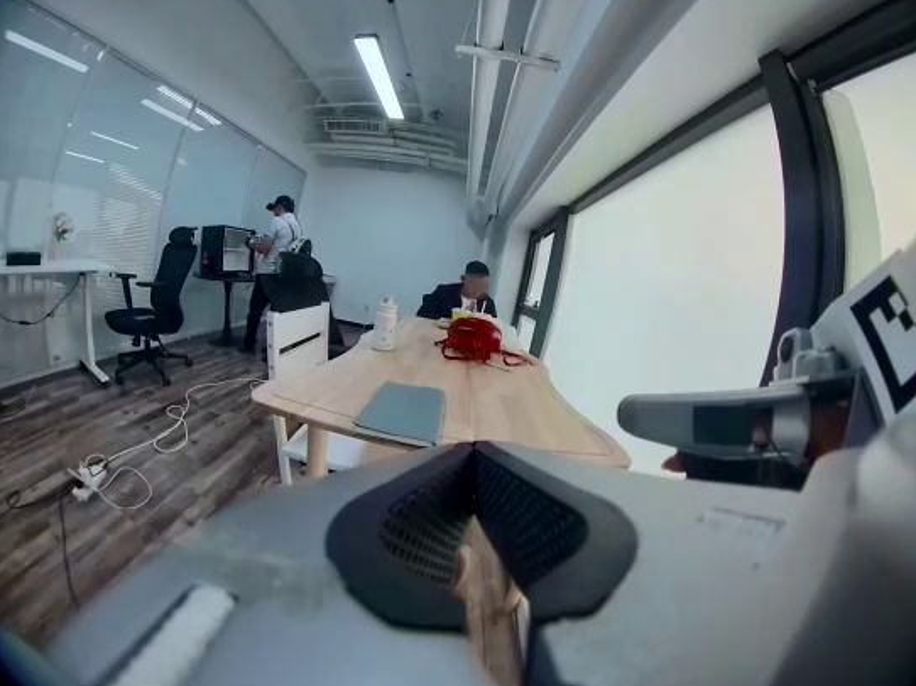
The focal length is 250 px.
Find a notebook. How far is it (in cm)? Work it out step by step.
Pixel: (401, 411)
Edge pixels: (364, 407), (441, 418)
Size in pixels = sqrt((441 - 364)^2 + (418 - 407)^2) = 78 px
Actual size: about 15.1 cm
Depth = focal length * actual size / size in pixels = 250 * 15.1 / 78 = 48.4 cm
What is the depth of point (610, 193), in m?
1.268
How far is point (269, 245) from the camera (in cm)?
197.1
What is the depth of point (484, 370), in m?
0.859
